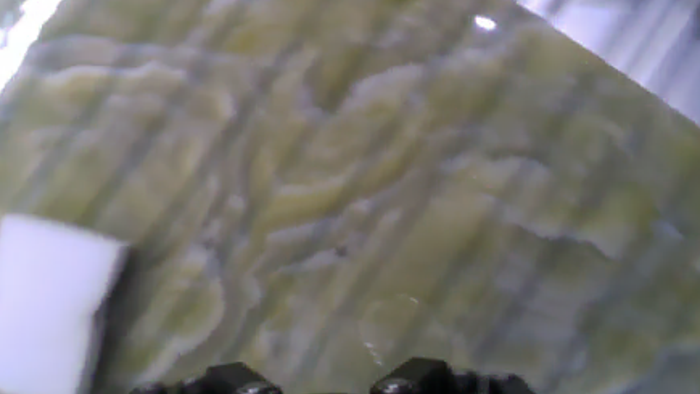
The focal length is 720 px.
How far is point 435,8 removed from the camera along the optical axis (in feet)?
1.46

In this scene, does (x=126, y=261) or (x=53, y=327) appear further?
(x=126, y=261)

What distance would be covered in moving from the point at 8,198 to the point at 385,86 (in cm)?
24.3

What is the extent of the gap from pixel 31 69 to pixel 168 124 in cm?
9.4

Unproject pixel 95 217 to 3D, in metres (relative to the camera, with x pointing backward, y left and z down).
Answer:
(-0.446, 0.156, 0.013)

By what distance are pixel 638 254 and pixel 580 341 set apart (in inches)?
2.42

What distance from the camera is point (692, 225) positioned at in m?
0.43

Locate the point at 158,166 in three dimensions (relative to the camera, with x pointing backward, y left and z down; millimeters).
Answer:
(-446, 118, -19)

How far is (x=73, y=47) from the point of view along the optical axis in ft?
1.48

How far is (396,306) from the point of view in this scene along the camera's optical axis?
43.8 centimetres

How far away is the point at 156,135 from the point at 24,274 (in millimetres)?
109

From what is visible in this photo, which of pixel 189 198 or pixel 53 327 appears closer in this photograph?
pixel 53 327

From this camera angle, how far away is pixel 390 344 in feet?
1.43

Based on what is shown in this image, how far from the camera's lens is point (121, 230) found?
0.45 meters

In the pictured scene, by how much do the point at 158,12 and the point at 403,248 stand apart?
211 millimetres

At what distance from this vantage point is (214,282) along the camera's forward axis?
0.44 m

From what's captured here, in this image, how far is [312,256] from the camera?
44.1 centimetres

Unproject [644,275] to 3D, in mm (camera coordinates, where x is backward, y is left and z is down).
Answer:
(-433, -173, 46)

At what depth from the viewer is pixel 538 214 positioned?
43.7 centimetres

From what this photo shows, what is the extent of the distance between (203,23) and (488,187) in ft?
0.67
